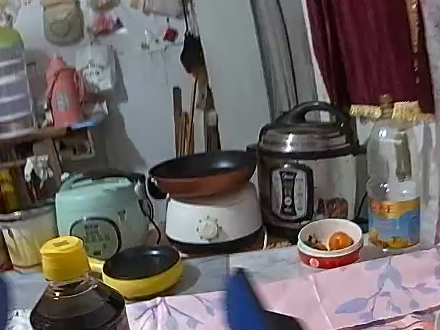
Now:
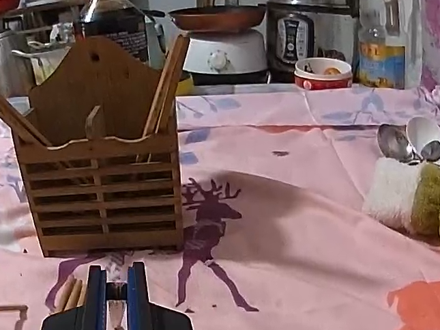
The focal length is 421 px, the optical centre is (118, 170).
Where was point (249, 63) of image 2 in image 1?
[243, 226]
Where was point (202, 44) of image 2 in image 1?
[189, 208]
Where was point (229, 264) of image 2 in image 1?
out of view
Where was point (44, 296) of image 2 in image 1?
out of view
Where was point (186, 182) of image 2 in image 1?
out of view
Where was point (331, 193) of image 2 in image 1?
out of view
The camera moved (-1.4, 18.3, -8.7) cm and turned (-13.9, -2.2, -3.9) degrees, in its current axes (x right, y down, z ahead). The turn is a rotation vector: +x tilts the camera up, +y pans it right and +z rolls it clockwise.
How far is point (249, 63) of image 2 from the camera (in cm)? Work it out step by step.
Same point in image 1: (243, 226)
Lens distortion: too large to triangulate
Estimated depth ~ 95.5 cm
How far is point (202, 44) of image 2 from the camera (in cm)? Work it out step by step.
Same point in image 1: (189, 208)
Lens distortion: too large to triangulate
Estimated depth ~ 96.9 cm
